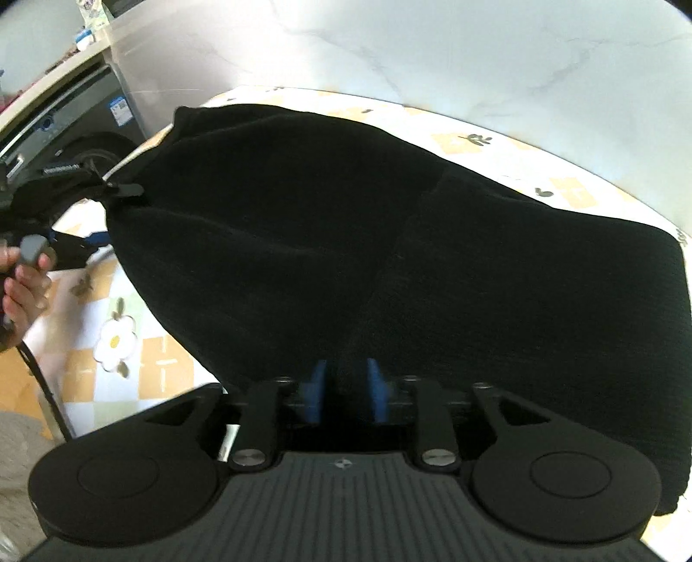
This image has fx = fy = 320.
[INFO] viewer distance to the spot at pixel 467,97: 34 cm
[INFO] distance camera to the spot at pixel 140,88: 74 cm
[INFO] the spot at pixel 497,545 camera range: 3 cm
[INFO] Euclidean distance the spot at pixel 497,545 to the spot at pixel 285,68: 62 cm
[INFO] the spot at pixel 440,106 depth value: 38 cm
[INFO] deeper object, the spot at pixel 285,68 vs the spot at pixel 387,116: the spot at pixel 285,68
